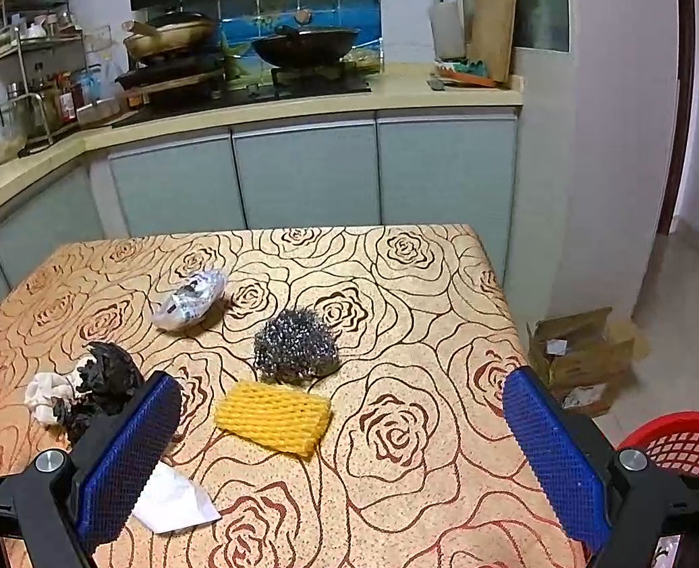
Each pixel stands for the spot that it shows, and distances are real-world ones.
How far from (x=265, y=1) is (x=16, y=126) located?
98.0 centimetres

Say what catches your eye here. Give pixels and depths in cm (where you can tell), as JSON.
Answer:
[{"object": "yellow foam net", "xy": [274, 416]}, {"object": "clear crumpled wrapper", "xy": [189, 299]}, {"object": "flat white paper", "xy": [173, 504], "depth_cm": 21.5}, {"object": "steel wool ball", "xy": [294, 345], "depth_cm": 31.1}]

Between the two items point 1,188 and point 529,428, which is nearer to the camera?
point 529,428

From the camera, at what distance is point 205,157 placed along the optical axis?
0.988 m

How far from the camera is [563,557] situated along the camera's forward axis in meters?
0.179

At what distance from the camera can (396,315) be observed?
0.389 m

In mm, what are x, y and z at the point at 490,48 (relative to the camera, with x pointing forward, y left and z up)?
(957, -389, 636)

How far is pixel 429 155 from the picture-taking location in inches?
40.21

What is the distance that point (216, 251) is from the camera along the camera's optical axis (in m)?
0.524

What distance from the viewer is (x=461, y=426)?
276 mm

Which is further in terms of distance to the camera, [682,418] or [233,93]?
[233,93]

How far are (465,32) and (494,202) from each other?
0.667 meters

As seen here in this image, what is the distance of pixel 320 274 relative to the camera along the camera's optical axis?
0.459m

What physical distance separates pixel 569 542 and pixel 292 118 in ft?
3.259

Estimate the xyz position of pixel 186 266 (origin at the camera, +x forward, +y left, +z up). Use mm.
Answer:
(496, 205, 21)

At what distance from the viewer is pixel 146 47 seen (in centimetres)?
96.7

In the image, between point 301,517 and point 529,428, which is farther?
point 301,517

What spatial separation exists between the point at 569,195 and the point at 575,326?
37.9 centimetres
